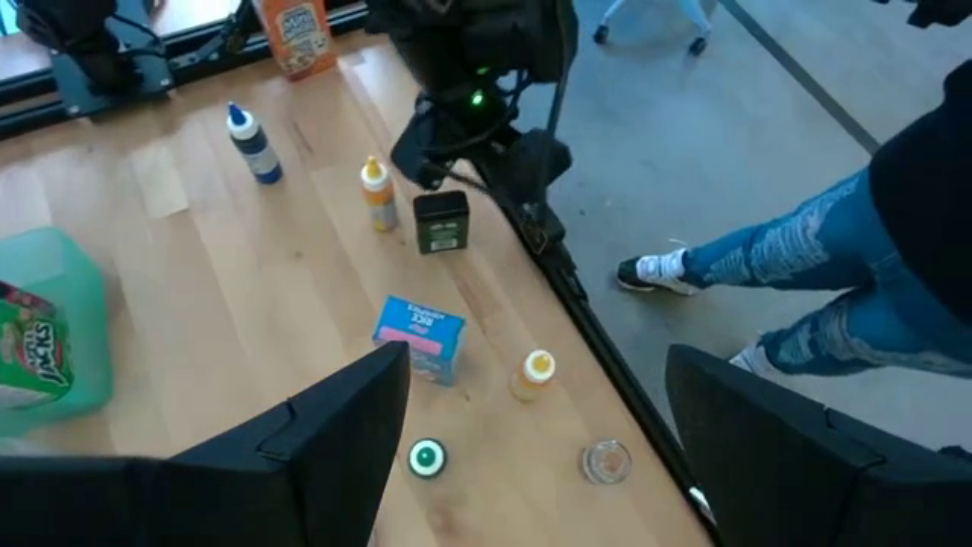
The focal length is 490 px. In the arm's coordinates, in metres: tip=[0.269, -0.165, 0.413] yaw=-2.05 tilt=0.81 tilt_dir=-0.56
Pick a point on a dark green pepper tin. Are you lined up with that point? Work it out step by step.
Dark green pepper tin: at (442, 222)
Spot straight below the gripper: (467, 486)
Gap right in the image ~ -0.034 m
Gap up in the image ~ 0.256 m
Image right, in the arm's axes = (cos(yaw), sin(yaw)) = (cos(-2.05), sin(-2.05)) = (-0.461, -0.887)
Image up, in the arm's axes = (-sin(yaw), cos(yaw)) = (0.887, -0.461)
Move = gap right * image right + gap up * image up = -0.034 * (-0.461, -0.887) + 0.256 * (0.887, -0.461) = (0.243, -0.088) m
Target = tip + move = (0.269, -0.165) + (0.243, -0.088) = (0.512, -0.253) m
Length of the move = sqrt(0.243**2 + (-0.088)**2) = 0.258 m
Lined up (within 0.02 m)? 0.258 >= 0.02, so no
